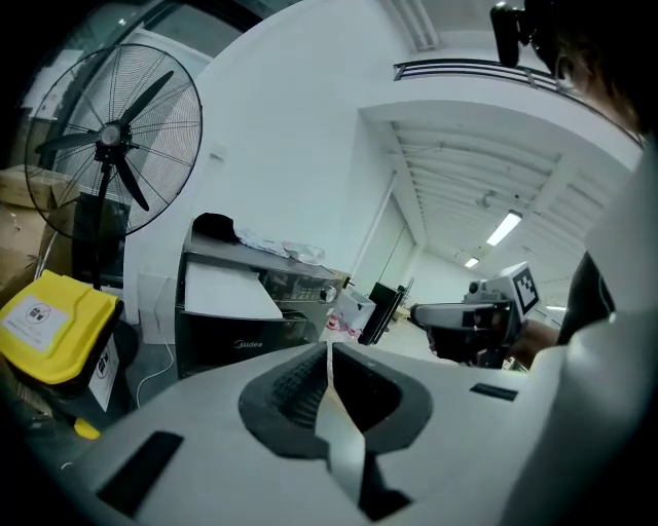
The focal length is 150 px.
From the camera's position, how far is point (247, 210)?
1.018m

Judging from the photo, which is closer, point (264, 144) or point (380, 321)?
point (264, 144)

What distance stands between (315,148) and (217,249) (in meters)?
1.275

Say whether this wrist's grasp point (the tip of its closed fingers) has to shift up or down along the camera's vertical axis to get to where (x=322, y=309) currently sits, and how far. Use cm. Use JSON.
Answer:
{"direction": "down", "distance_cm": 14.5}

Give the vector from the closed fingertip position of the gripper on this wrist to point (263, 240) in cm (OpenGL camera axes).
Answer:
(-29.4, 15.3, -52.8)

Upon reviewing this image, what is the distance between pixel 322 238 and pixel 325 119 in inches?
46.13

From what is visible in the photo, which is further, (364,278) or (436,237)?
(436,237)

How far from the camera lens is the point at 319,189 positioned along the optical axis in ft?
4.548

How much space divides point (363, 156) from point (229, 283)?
195.0cm

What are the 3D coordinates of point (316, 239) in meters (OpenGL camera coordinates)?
(-0.141, 0.249, -1.595)

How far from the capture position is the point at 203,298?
8.73 inches

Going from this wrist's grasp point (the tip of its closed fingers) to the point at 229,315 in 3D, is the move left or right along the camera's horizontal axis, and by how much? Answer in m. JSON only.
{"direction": "left", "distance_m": 0.173}

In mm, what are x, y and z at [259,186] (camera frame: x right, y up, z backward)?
(-513, 568, -1012)

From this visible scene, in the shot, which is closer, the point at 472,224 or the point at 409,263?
the point at 472,224

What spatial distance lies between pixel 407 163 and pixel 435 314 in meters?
2.857

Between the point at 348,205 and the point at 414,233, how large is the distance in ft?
10.786

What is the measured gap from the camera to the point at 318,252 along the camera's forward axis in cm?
75.3

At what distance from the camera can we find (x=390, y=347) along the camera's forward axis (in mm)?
2306

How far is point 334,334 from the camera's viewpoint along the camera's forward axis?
121.0 centimetres

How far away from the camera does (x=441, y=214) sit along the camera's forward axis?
289.4cm

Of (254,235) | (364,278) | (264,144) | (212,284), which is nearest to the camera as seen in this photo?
(212,284)

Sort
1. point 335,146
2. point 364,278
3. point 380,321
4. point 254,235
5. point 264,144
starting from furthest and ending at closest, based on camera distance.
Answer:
point 364,278 > point 380,321 > point 335,146 > point 264,144 > point 254,235

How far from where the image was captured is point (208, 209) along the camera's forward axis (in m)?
0.828

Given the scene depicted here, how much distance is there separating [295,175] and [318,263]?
0.863 metres

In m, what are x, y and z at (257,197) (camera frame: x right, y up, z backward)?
(-0.533, 0.490, -1.037)

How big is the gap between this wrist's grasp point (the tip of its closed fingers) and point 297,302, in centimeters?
43.9

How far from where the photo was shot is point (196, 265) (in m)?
0.294
